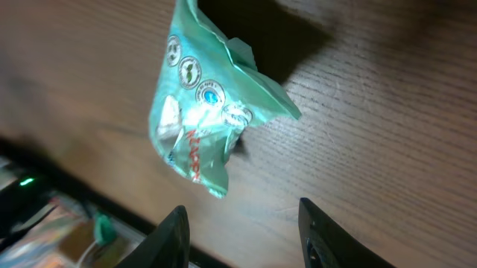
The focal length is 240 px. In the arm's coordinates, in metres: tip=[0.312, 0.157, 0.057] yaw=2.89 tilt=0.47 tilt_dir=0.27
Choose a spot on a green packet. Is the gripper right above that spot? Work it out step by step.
Green packet: at (216, 97)
Going straight down, the gripper lands at: (283, 125)
Offset right in the image ≈ -0.023 m
Offset up in the image ≈ 0.034 m
Image right, in the arm's axes = (cos(yaw), sin(yaw)) = (cos(2.89), sin(2.89)) = (-0.969, 0.249)
Image up, in the arm's axes = (-sin(yaw), cos(yaw)) = (-0.249, -0.969)
Move = offset right · image right + offset up · image up = -0.023 · (-0.969, 0.249) + 0.034 · (-0.249, -0.969) = (0.014, -0.039) m
Goal = tip + move = (0.312, 0.157) + (0.014, -0.039) = (0.326, 0.118) m
Distance to move = √(0.014² + (-0.039)²) = 0.041 m
Lined up (within 0.02 m)? 0.041 ≥ 0.02, so no
